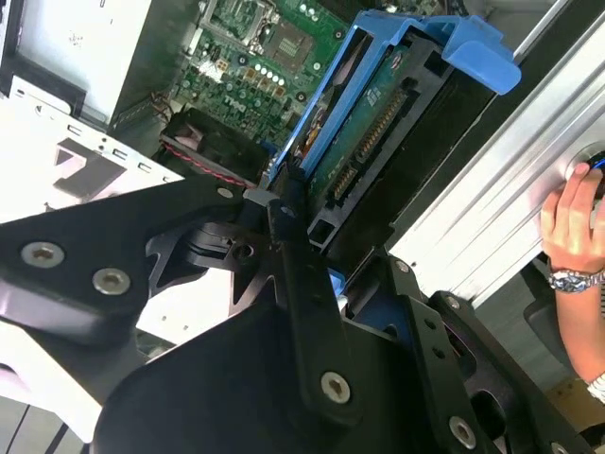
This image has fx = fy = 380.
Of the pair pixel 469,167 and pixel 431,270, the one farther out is pixel 431,270.
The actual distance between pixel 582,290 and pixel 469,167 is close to 251mm.
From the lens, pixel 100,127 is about 305mm away.
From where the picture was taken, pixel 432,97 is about 109mm away.
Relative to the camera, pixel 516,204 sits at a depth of 503mm.
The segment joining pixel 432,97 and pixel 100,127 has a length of 285mm.
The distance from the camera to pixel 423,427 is 68mm.
